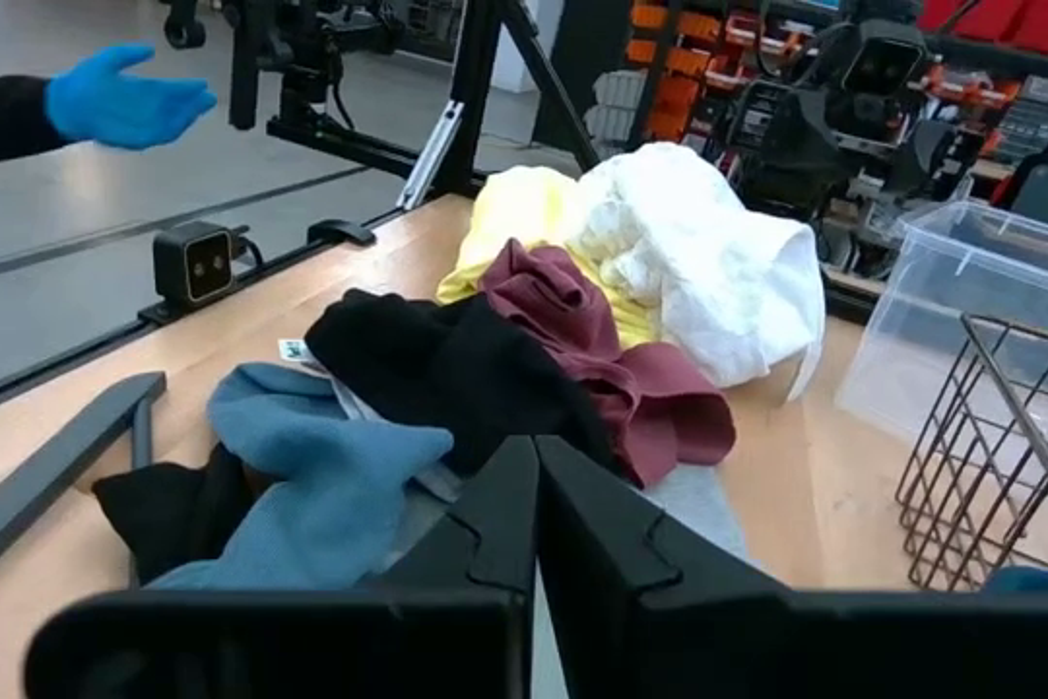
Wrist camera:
[request] To place the white cloth at (709,261) at the yellow cloth at (519,204), which direction across the image would it travel, left or right?
[reply] left
[request] which direction does the maroon cloth at (666,414) need to be dragged to reach the blue-grey cloth at (313,540), right or left?
[reply] left
[request] Picture-wise, does getting the maroon cloth at (666,414) to the yellow cloth at (519,204) require moving it down or up?
[reply] up
[request] To put the white cloth at (709,261) at the blue-grey cloth at (313,540), which way in the frame must it move? Answer with up or down.
[reply] down
[request] Is the white cloth at (709,261) narrow enough for the jaws at an opening of 0.19 m? Reply YES or NO.
[reply] YES
[request] With the maroon cloth at (666,414) as the destination, does the blue-grey cloth at (313,540) travel closer to the camera or farther from the camera?
[reply] farther
[request] Taking the maroon cloth at (666,414) as the reference, is the yellow cloth at (519,204) farther or closer from the camera's point of view?
[reply] farther
